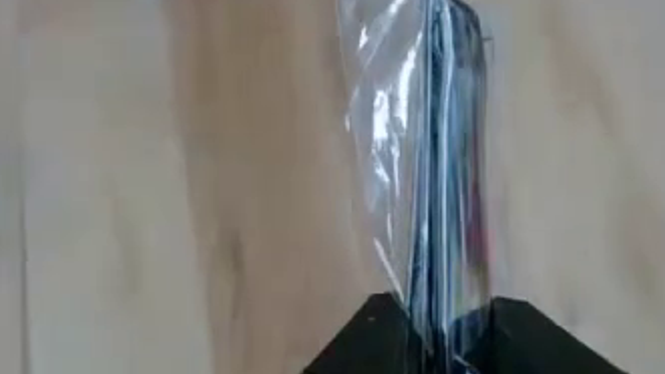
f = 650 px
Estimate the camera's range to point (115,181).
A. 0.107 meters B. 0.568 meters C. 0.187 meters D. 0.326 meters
C.
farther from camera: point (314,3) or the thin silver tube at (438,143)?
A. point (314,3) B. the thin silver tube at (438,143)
A.
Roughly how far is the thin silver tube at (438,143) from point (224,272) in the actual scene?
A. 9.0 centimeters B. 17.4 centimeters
A.
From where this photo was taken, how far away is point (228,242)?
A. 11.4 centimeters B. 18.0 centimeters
B.
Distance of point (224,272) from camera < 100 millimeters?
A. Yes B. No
B.
